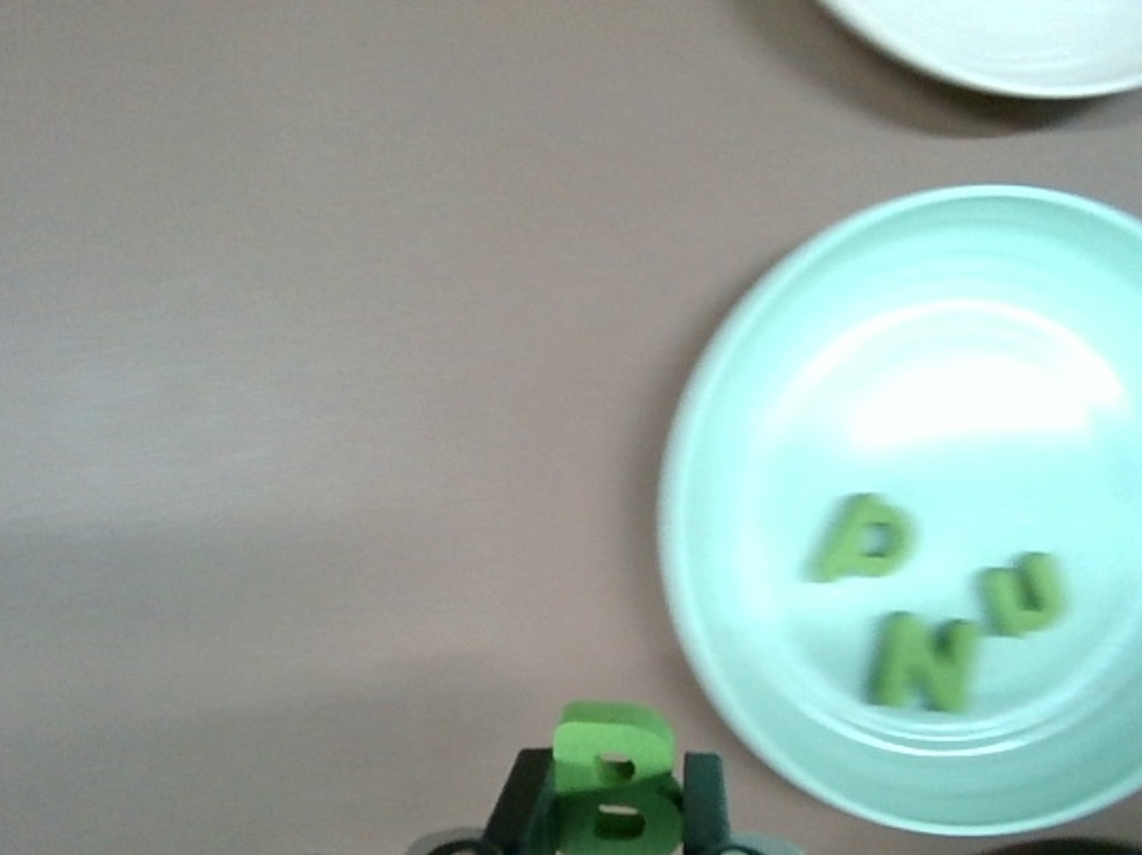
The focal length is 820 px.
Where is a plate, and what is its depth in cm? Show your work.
Position in the image: (980, 490)
Opposite edges: (980, 186), (980, 832)
Apparent size = 832 − 186 = 646 px
True size ≈ 19.7 cm
Depth = focal length × true size ÷ apparent size = 820 × 19.7 ÷ 646 = 25.0 cm
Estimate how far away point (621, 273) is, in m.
0.258
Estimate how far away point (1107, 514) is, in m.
0.272
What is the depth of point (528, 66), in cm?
25.0
